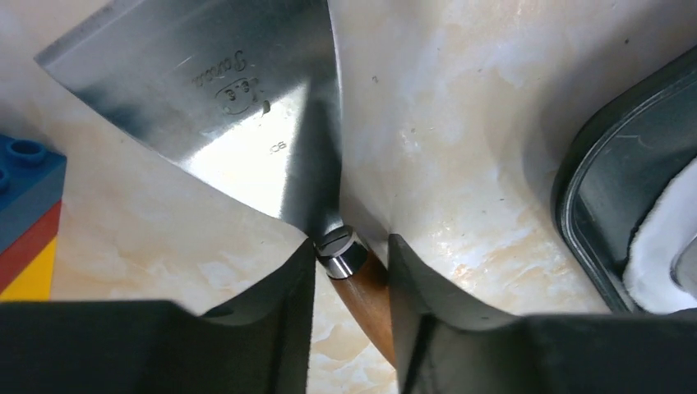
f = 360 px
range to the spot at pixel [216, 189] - 130 mm
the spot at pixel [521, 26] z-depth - 107 mm
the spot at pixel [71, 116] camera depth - 114 mm
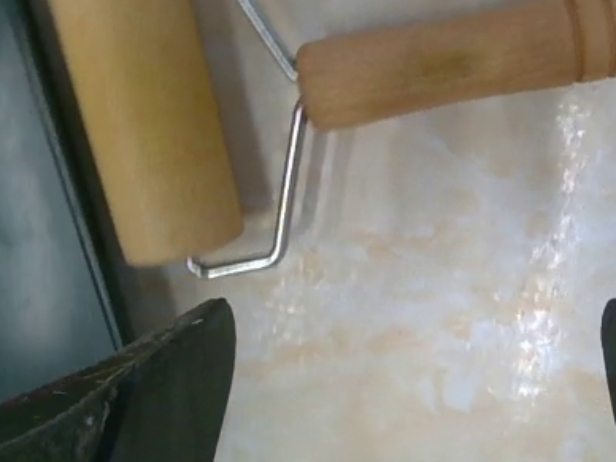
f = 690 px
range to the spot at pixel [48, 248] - 280 mm
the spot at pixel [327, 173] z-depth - 250 mm
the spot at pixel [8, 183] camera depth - 277 mm
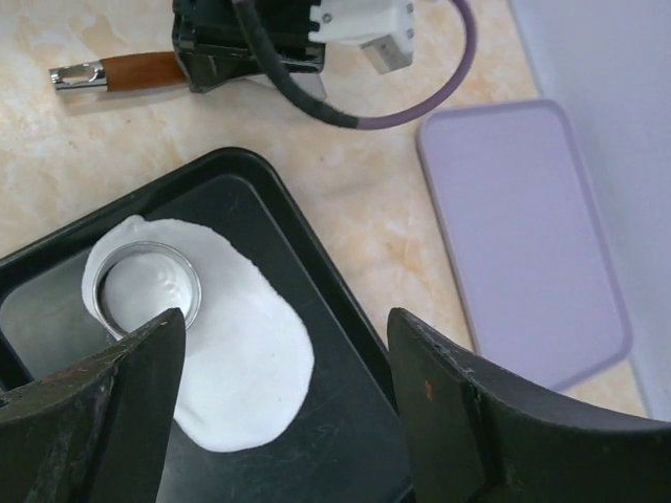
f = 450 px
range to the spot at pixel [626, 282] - 553 mm
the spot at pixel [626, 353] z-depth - 530 mm
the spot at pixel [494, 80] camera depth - 525 mm
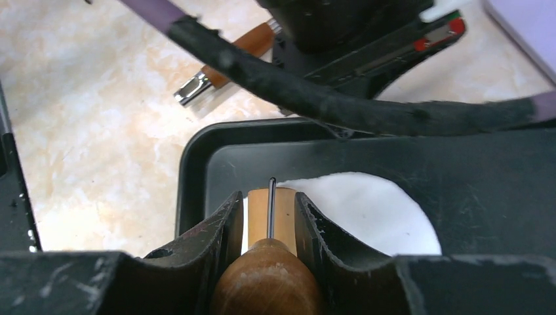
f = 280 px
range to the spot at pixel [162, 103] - 298 mm
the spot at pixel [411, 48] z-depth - 129 mm
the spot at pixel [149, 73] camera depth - 309 mm
